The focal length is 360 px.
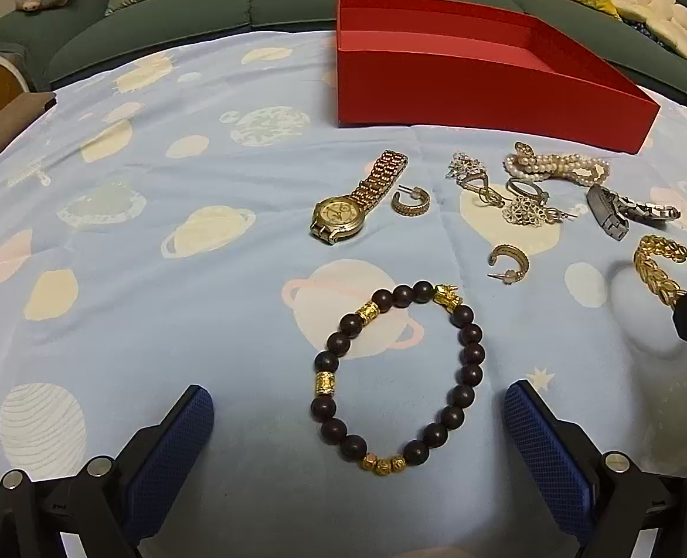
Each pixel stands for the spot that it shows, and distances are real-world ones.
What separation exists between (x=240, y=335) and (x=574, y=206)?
0.588 ft

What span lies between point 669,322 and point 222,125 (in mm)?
287

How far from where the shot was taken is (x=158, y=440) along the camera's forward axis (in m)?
0.078

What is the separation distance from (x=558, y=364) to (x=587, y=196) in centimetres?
11.6

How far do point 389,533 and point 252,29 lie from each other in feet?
3.233

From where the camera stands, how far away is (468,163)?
0.184 metres

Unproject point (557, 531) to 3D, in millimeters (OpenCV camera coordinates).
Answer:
(67, 80, 79)

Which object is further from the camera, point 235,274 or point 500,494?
point 235,274

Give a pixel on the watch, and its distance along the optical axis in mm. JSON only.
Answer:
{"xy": [340, 217], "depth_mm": 157}

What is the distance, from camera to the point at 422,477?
0.316 feet

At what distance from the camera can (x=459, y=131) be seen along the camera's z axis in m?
0.206

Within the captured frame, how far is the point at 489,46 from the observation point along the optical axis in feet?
1.103

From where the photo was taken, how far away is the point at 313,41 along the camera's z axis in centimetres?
32.6

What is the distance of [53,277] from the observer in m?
0.145

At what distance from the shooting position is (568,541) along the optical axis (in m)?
0.076

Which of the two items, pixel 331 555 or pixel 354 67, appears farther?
pixel 354 67

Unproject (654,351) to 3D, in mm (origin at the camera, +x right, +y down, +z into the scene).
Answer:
(136, 31, 114)

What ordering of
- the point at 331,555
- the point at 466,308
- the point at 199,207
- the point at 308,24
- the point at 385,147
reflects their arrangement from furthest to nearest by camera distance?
1. the point at 308,24
2. the point at 385,147
3. the point at 199,207
4. the point at 466,308
5. the point at 331,555

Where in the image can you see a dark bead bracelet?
(400, 380)
